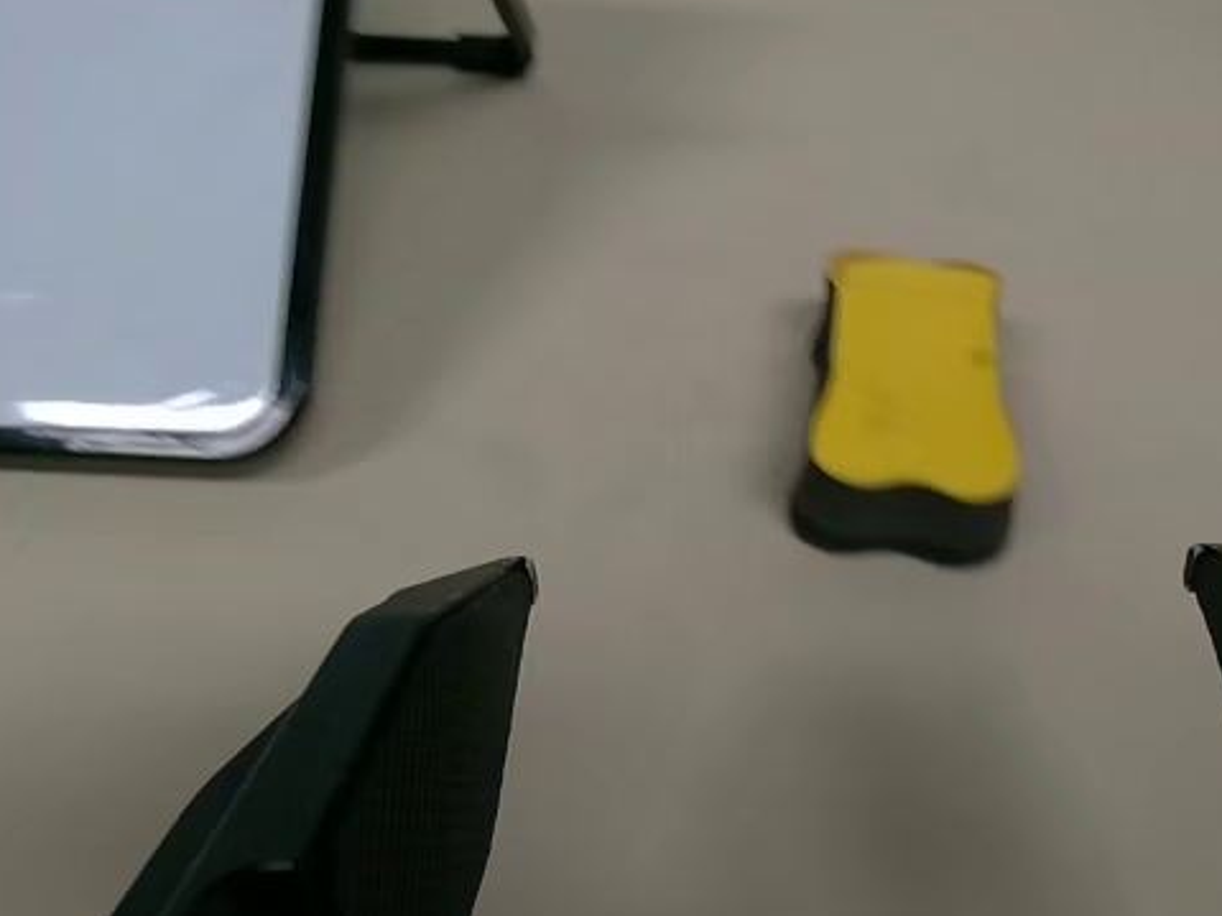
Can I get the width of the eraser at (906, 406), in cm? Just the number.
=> 3.5
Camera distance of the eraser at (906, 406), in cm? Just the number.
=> 17.9
